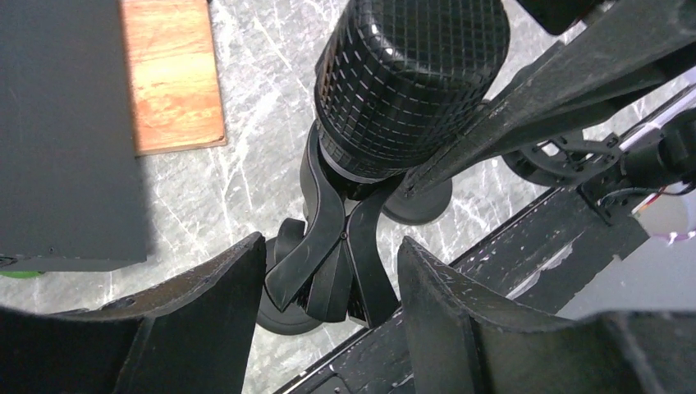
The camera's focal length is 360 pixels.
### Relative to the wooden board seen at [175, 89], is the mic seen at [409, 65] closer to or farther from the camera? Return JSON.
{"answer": "closer"}

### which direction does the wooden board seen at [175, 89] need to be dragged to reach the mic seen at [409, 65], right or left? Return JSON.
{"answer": "right"}

